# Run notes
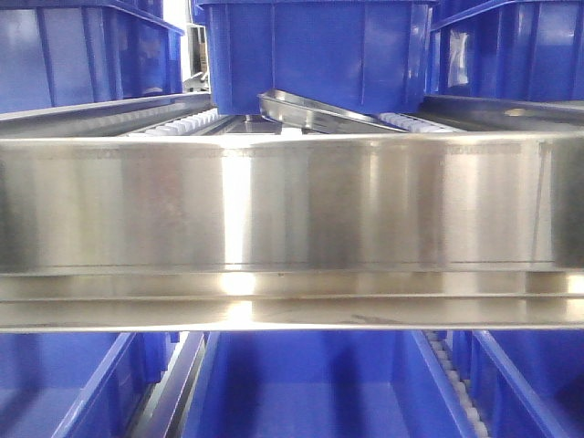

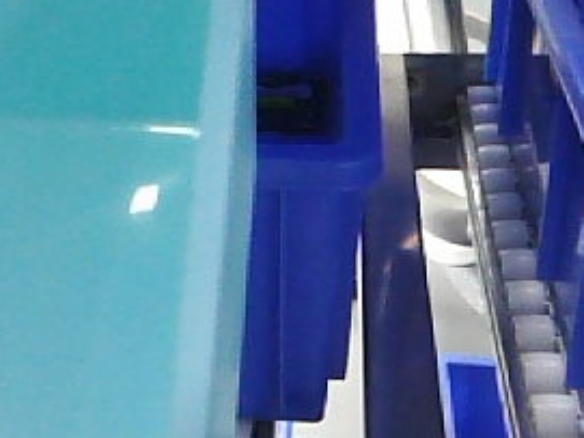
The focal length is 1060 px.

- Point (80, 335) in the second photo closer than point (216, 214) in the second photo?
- no
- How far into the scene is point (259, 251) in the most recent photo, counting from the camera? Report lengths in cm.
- approximately 53.2 centimeters
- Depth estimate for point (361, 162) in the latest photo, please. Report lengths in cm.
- approximately 49.4 centimeters
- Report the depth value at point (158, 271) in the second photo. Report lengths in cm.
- approximately 22.1 centimeters
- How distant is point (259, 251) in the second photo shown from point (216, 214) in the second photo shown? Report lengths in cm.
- approximately 39.5 centimeters
